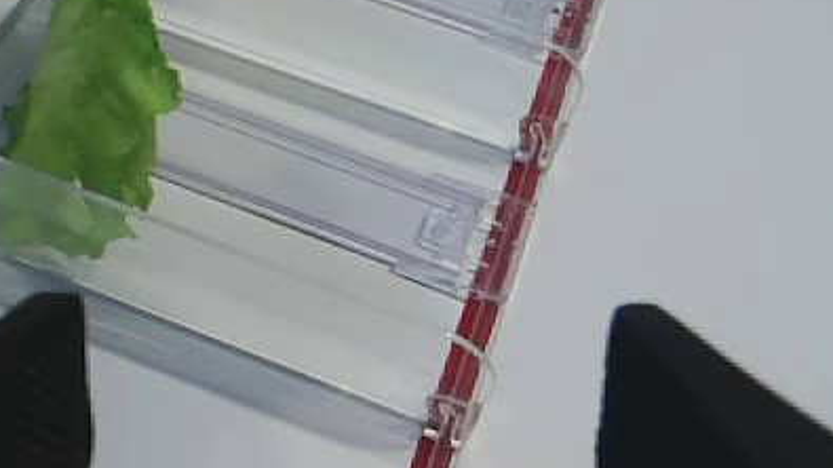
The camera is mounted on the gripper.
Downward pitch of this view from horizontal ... 58°
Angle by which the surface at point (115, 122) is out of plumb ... 18°
